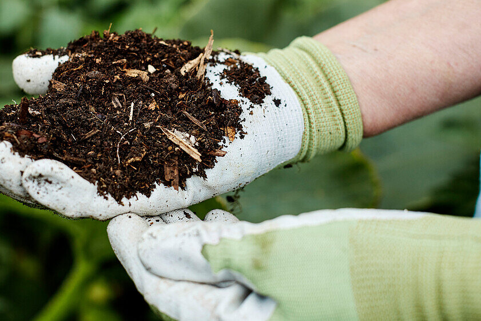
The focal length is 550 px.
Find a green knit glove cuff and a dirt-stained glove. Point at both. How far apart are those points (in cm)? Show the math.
Green knit glove cuff: at (320, 97), depth ≈ 29.7 cm
Dirt-stained glove: at (243, 160), depth ≈ 27.4 cm
Offset in the image plane ≈ 5.4 cm
Depth offset = 29.7 - 27.4 = 2.3 cm
Distance = √(offset in the image plane² + depth offset²) = √(5.4² + 2.3²) = 5.9 cm
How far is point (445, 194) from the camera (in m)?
0.44
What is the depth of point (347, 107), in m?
0.29
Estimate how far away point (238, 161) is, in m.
0.27
